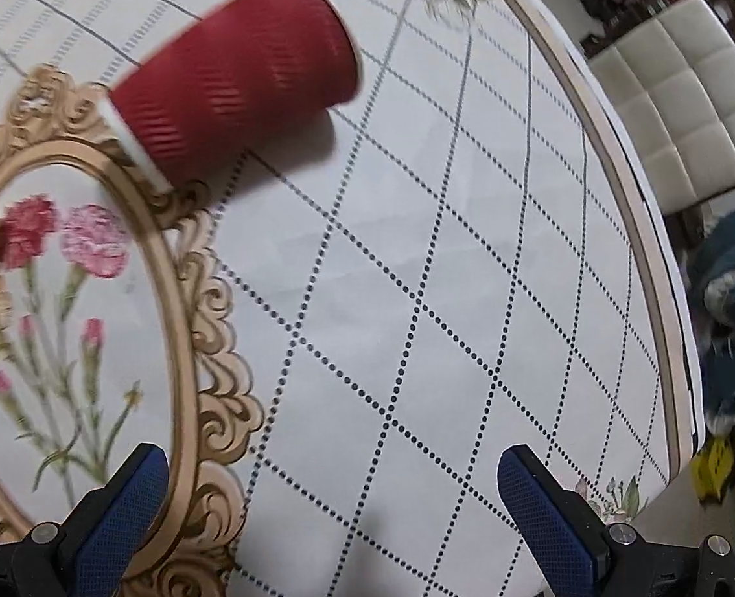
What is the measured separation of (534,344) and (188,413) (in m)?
0.206

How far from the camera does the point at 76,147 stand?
7.24 inches

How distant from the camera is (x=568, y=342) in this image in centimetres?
24.6

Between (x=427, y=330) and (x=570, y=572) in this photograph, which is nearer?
(x=570, y=572)

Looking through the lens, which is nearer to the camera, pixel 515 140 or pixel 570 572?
pixel 570 572

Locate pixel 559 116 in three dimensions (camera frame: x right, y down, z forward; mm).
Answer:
(166, -157, 288)

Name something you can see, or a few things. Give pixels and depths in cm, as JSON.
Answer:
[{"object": "red cup", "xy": [238, 82], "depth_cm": 15.0}, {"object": "round table", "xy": [465, 283], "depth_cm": 23.1}]

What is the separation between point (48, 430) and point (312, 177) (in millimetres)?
206

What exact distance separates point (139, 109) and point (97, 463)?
17.6 centimetres

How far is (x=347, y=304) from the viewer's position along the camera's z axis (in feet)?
0.691

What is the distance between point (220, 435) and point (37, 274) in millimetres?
140

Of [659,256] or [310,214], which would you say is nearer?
[310,214]

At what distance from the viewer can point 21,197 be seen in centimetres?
17.0

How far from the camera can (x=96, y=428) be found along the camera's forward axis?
6.44 inches

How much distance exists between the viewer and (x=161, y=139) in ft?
0.479

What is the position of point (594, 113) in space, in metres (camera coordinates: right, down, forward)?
(0.217, -0.179, 0.306)

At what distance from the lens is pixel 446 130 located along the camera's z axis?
0.250m

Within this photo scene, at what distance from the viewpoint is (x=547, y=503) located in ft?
0.262
